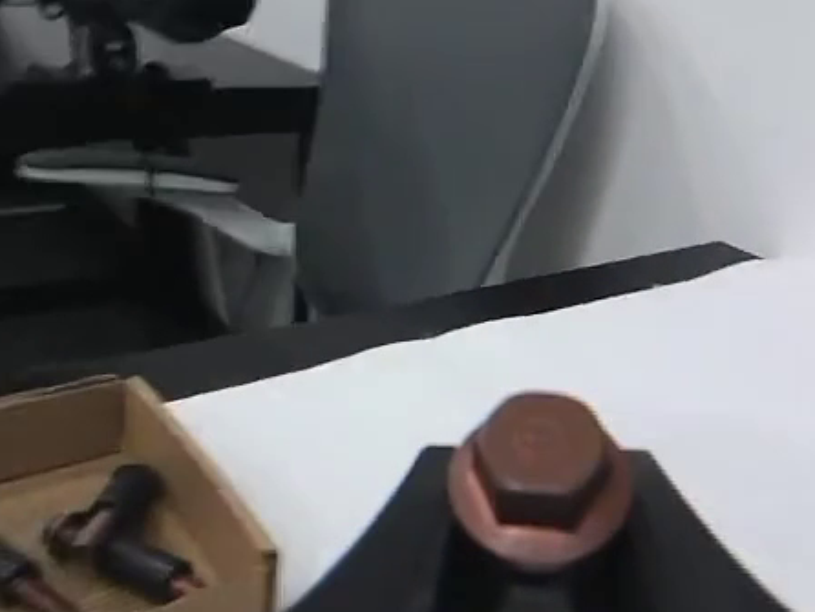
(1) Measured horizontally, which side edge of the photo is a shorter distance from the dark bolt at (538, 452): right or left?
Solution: right
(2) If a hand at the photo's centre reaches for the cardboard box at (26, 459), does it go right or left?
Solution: left
